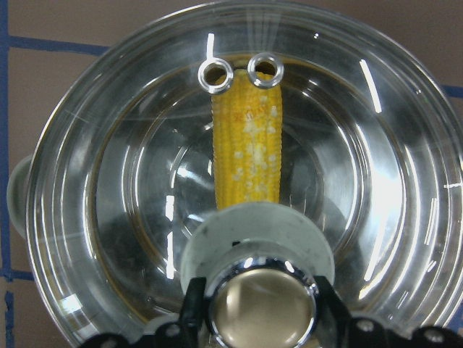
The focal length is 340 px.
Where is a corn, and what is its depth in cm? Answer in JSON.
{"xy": [247, 112], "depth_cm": 22.8}
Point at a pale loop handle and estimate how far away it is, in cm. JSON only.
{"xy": [18, 180], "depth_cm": 21.5}
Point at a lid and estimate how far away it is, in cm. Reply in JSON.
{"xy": [121, 184], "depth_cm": 25.1}
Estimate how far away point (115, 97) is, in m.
0.19
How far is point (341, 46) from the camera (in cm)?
19.0
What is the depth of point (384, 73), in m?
0.19
